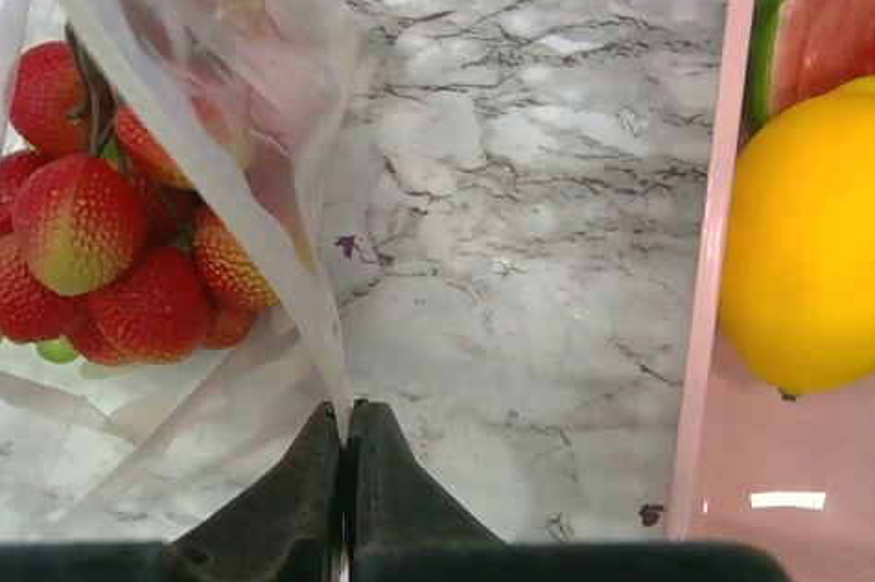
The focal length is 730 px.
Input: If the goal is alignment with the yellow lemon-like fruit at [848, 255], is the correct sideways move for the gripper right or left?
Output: right
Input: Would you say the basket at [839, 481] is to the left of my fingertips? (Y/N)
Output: N
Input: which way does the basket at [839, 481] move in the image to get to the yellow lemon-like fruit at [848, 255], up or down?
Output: up
